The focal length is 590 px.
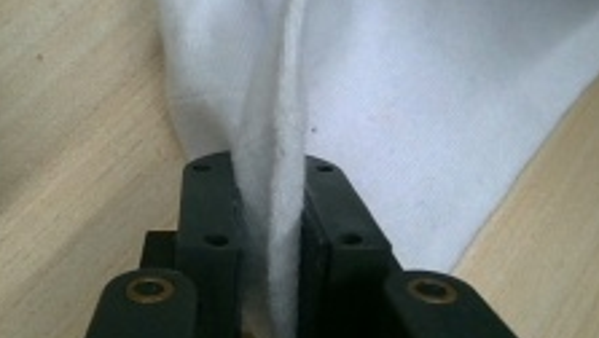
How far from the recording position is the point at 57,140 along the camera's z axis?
106 mm

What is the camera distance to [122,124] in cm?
11.2

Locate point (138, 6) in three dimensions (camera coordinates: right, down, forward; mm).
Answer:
(-34, -34, 120)

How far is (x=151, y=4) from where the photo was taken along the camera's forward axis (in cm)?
12.1

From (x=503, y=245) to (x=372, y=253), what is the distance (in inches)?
2.81

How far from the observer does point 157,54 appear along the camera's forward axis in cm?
11.8

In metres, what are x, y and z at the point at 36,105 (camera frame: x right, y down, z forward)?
(-0.050, -0.012, 0.107)

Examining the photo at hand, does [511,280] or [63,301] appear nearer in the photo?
[63,301]

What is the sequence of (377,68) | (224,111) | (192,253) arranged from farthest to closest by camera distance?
(377,68) > (224,111) > (192,253)

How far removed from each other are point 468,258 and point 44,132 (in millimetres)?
89

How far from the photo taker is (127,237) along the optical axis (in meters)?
0.106

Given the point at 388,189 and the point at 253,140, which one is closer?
the point at 253,140

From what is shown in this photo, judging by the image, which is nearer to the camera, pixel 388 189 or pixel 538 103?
pixel 388 189

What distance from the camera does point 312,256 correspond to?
0.076 meters

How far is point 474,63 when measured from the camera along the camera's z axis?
0.415 feet

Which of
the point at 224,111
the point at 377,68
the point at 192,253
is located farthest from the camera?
the point at 377,68

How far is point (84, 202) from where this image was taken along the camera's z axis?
105 millimetres

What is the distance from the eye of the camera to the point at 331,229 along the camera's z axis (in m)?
0.075

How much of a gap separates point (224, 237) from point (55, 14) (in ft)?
0.231

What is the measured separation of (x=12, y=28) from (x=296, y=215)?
71 mm

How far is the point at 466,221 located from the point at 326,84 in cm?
3.8

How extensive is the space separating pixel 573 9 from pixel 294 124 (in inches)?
3.37

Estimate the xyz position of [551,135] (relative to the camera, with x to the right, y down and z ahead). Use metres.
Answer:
(0.058, -0.008, 0.146)
